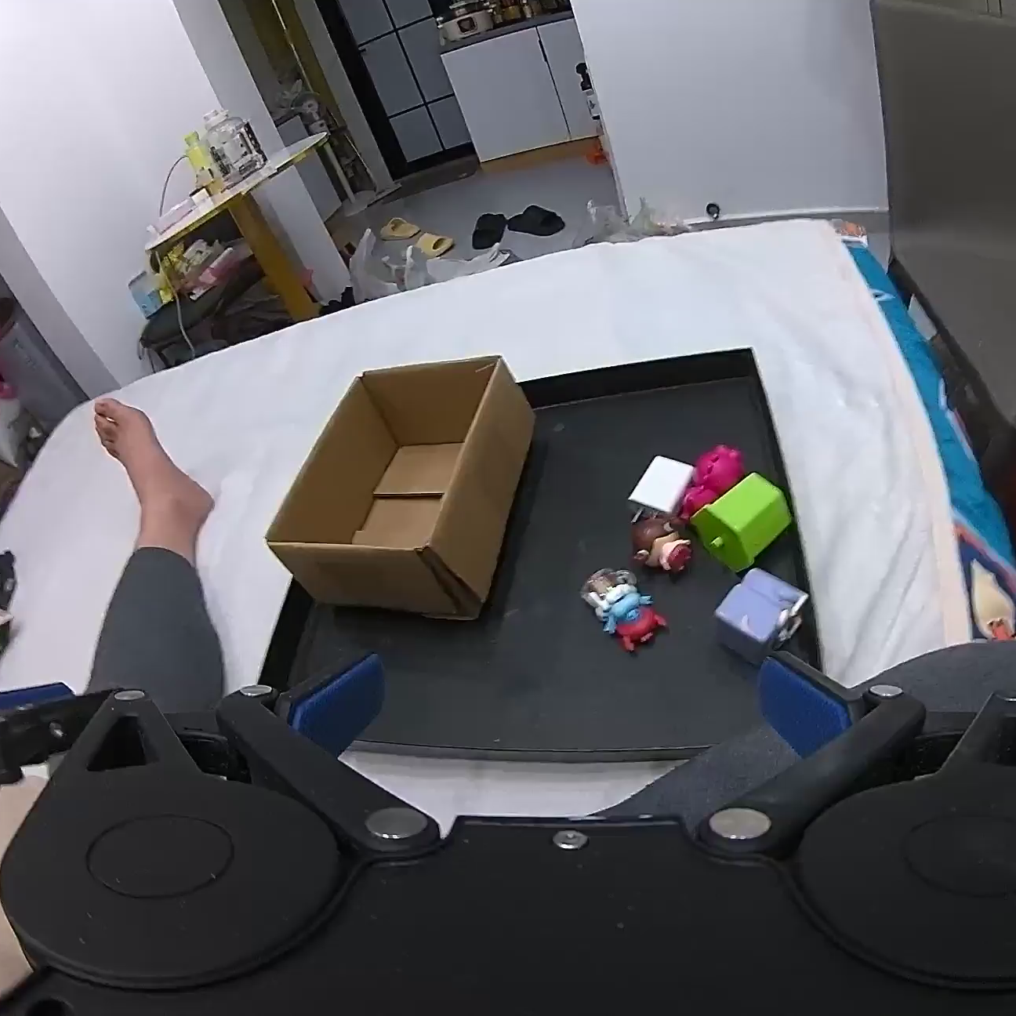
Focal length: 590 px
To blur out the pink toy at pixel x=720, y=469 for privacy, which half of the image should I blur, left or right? right
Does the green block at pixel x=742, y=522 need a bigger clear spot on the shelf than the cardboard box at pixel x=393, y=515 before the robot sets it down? no
